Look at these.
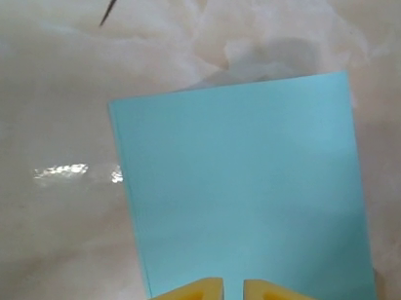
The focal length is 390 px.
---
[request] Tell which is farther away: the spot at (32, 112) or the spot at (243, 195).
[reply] The spot at (243, 195) is further.
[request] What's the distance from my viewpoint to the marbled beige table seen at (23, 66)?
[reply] About 4.1 in from the camera.
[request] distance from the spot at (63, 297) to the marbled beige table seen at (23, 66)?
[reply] Roughly 2.5 in in a straight line.
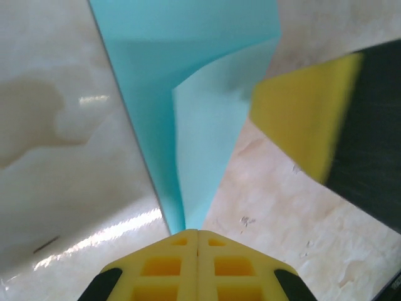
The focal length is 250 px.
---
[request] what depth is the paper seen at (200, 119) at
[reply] 4.8 in.
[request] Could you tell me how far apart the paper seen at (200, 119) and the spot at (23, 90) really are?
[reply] They're about 2.9 in apart.
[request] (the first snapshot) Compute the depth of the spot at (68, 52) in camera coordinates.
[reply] Depth: 4.3 in.
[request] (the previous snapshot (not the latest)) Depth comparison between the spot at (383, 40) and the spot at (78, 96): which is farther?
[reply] The spot at (383, 40), I'd say.
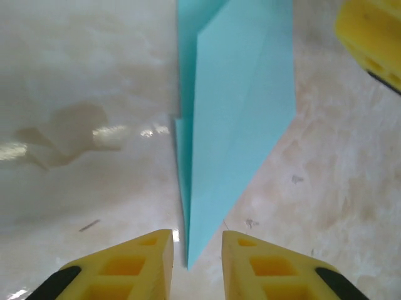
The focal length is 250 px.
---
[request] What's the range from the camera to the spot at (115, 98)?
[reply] 4.9 in, roughly.
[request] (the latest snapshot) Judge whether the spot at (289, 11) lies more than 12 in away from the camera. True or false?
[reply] False.
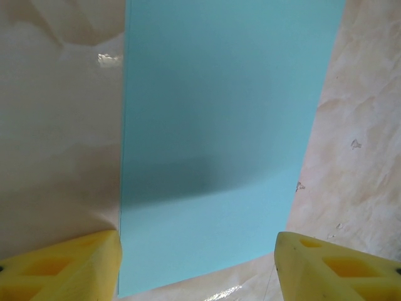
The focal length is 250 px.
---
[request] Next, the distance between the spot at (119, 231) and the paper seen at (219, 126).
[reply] Roughly 2.2 in.
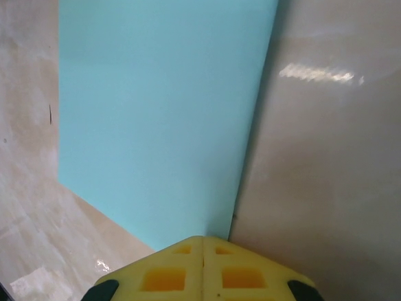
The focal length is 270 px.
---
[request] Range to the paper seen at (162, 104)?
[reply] 3.6 in or so.
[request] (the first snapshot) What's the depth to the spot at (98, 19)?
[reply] The camera is 4.4 in from the spot at (98, 19).
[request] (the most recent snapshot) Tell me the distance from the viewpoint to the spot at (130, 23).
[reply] The depth is 3.7 in.
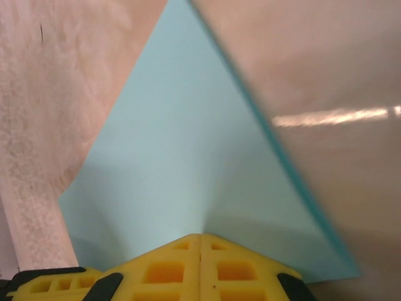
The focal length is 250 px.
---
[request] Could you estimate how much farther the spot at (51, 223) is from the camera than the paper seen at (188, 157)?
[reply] Looks like 6.7 in.
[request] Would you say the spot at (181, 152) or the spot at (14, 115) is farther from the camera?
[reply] Farther: the spot at (14, 115)
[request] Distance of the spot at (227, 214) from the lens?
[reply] I'd estimate 3.3 in.
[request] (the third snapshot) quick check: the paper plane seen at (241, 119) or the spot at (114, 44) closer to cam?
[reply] The spot at (114, 44) is nearer.
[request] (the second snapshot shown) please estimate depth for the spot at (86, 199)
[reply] I'd estimate 3.9 in.
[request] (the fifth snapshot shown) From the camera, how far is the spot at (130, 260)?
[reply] The spot at (130, 260) sits about 5.0 in away.
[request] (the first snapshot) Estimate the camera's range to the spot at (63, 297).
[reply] I'd estimate 4.3 in.
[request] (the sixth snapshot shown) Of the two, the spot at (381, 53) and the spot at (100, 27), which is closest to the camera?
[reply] The spot at (381, 53), it seems.
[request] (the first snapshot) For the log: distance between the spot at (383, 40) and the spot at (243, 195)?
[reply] Close to 4.3 in.
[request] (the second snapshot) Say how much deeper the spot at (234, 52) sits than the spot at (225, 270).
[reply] The spot at (234, 52) is farther by 2.1 in.
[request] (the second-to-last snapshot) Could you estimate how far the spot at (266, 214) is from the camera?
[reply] Estimated at 3.1 in.
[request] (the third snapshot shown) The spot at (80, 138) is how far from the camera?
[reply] 4.7 in from the camera.
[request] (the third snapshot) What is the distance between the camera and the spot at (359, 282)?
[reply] I'd say 9.8 in.
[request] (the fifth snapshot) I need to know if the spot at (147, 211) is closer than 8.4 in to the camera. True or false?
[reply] True.
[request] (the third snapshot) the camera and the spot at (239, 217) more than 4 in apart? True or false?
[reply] True.
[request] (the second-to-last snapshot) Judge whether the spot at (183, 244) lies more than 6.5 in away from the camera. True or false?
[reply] False.
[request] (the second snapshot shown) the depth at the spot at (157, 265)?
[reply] That's 2.8 in.
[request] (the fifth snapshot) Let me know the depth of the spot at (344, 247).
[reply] 2.6 in.
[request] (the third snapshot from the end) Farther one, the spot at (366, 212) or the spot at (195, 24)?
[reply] My answer is the spot at (366, 212).
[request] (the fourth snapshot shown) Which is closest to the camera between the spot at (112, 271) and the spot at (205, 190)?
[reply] The spot at (112, 271) is closest.
